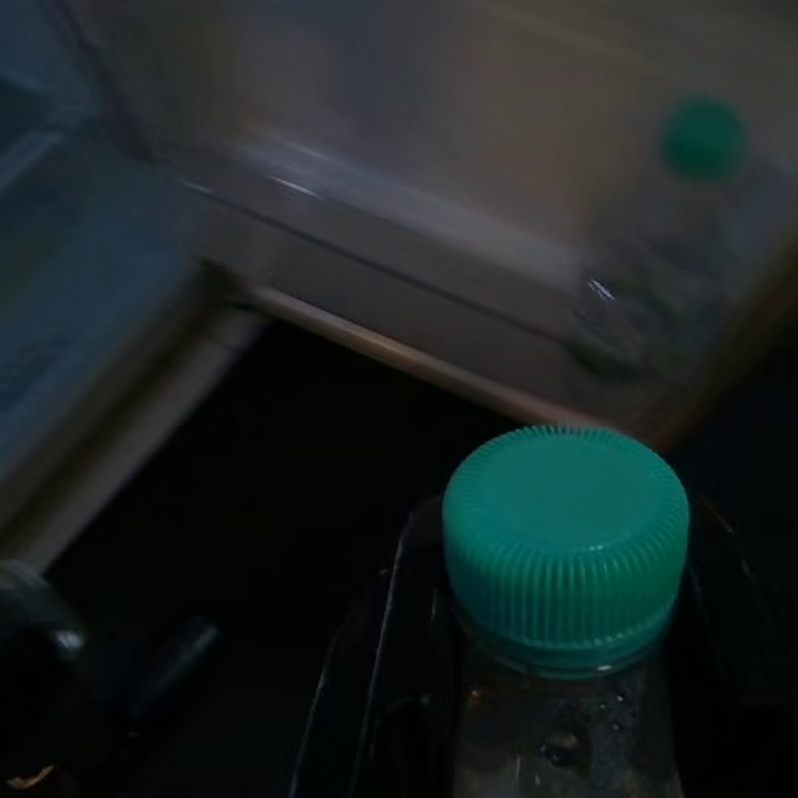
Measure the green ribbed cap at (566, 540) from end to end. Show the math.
Physical size ~ 2.6 cm
Opposite edges: (566, 428), (566, 674)
Size in the image = 674 - 428 = 246 px
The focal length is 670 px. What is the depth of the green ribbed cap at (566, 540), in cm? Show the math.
Depth = focal length * physical size / size in the image = 670 * 2.6 / 246 = 7.1 cm
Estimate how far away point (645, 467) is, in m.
0.074
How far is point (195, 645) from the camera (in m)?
0.629
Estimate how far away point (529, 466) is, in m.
0.076
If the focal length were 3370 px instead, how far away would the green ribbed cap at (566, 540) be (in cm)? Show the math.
Depth = focal length * physical size / size in the image = 3370 * 2.6 / 246 = 35.6 cm
